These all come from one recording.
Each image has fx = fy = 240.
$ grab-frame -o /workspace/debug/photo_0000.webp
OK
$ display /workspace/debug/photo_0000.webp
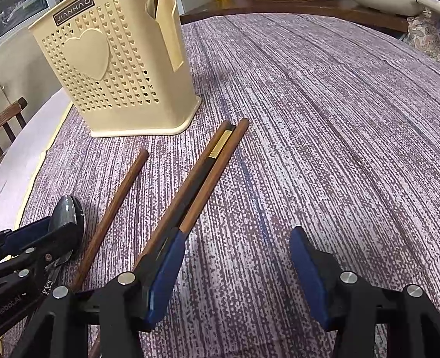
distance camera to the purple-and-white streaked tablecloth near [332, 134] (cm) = 18
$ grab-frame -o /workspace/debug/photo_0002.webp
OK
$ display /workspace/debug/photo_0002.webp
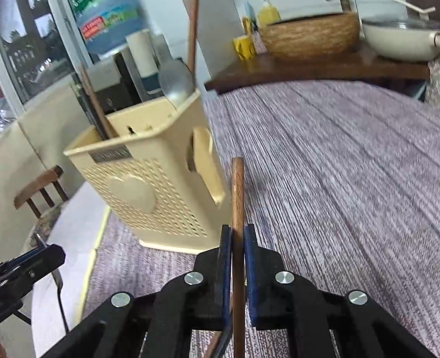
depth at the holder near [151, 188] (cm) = 19
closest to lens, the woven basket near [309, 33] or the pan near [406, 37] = pan
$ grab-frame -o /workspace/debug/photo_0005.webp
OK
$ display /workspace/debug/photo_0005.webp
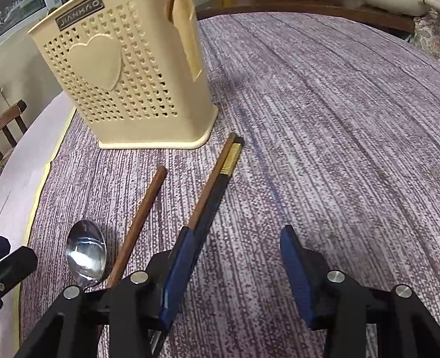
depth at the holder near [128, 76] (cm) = 16
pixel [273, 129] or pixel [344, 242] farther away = pixel [273, 129]
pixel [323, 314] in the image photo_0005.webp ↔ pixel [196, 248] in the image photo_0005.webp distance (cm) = 9
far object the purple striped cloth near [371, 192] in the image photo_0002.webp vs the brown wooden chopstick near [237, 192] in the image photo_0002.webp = purple striped cloth
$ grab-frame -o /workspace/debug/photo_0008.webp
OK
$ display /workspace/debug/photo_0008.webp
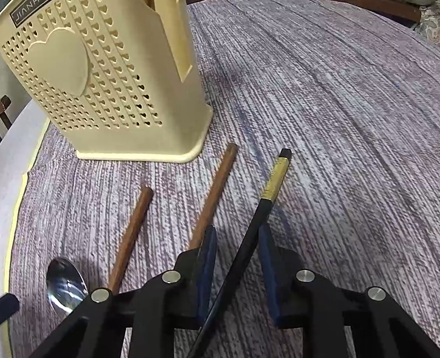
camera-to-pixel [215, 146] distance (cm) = 17
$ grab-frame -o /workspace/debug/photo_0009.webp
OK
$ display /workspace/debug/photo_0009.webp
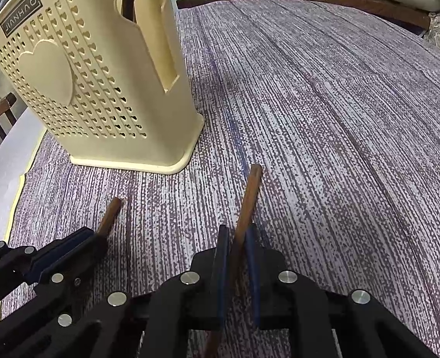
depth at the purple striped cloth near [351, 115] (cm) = 17
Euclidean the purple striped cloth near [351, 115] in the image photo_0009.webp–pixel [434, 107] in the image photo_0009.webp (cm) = 10
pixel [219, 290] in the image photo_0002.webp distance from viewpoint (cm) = 7
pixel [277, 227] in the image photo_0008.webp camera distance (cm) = 13
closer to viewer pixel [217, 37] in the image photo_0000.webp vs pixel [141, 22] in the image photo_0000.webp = pixel [141, 22] in the image photo_0000.webp
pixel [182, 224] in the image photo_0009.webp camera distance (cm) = 14
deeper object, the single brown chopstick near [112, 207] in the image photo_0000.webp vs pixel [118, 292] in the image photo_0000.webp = single brown chopstick near [112, 207] in the image photo_0000.webp
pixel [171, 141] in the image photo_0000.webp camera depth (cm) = 21
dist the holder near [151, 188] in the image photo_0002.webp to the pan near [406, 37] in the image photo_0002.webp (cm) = 69
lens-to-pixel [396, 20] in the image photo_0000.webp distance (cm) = 41
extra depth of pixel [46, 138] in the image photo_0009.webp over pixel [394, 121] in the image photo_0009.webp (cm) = 9
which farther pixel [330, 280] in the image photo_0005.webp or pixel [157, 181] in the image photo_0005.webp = pixel [157, 181] in the image photo_0005.webp
